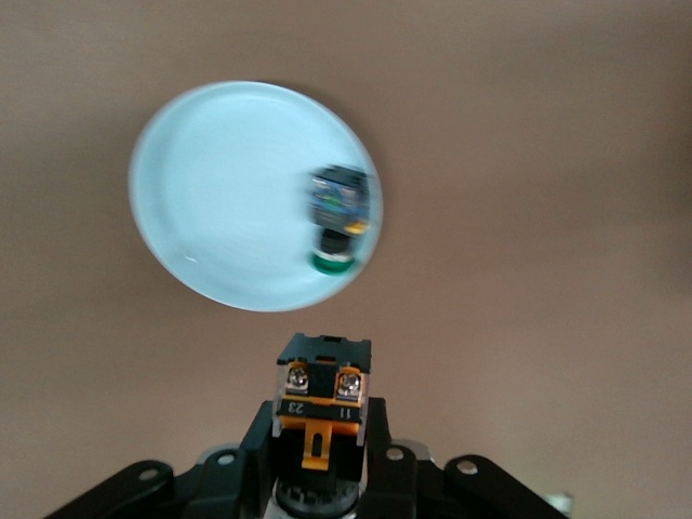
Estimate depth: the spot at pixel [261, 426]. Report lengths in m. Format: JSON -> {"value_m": 0.140}
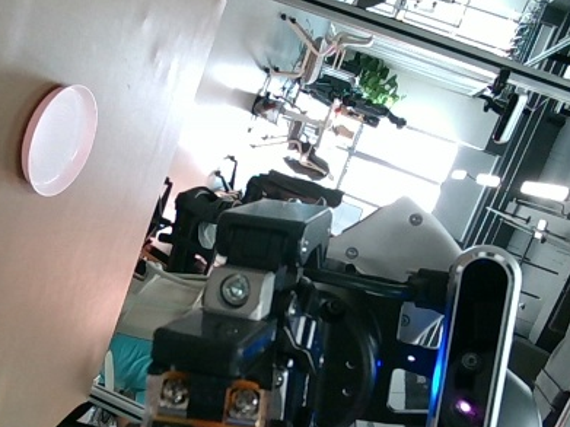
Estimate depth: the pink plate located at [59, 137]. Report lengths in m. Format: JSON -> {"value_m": 0.856}
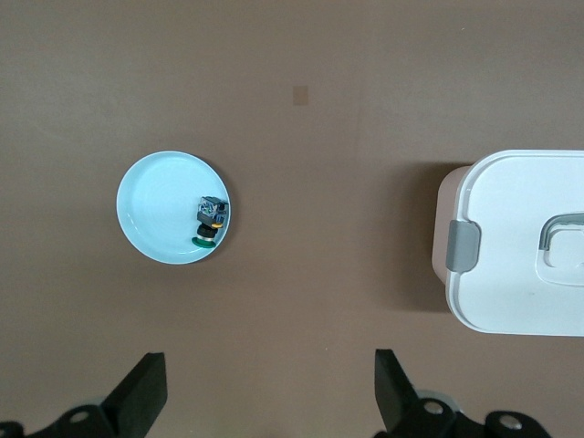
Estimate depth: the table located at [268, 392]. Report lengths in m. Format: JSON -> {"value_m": 0.647}
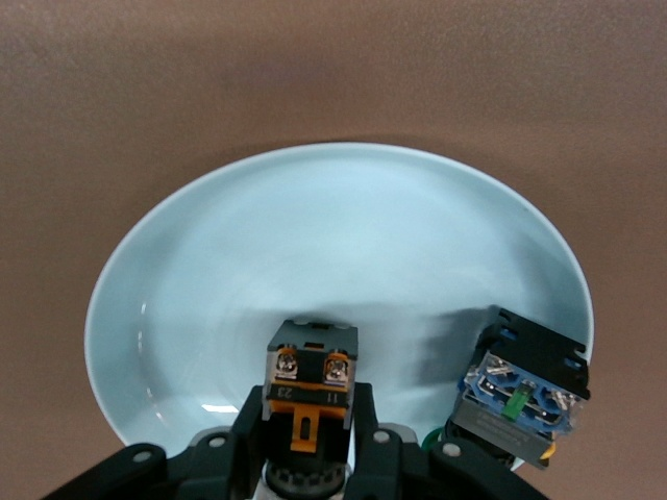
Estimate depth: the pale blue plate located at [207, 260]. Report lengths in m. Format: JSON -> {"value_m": 0.147}
